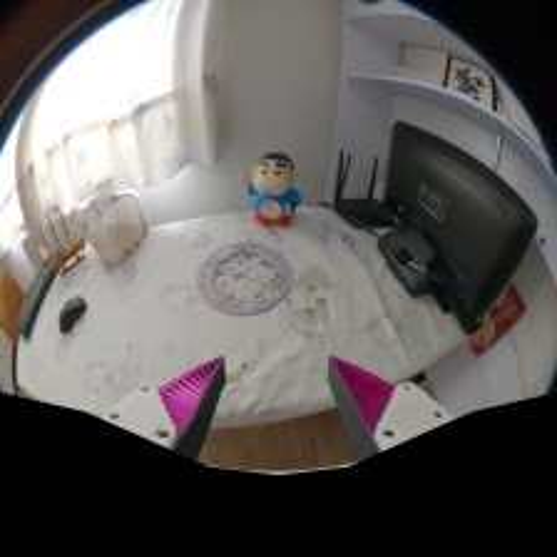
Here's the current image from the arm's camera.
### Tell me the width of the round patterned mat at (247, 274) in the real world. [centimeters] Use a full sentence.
The round patterned mat at (247, 274) is approximately 22.6 centimeters in width.

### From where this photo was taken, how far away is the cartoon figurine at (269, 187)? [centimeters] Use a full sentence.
In this image, the depth of the cartoon figurine at (269, 187) is roughly 52.5 centimeters.

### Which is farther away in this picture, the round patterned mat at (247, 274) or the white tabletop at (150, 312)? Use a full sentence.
Comparing the round patterned mat at (247, 274) with the white tabletop at (150, 312), the object at greater depth is the round patterned mat.

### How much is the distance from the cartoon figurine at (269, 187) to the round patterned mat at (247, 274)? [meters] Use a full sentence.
The cartoon figurine at (269, 187) and the round patterned mat at (247, 274) are 0.230 meters apart.

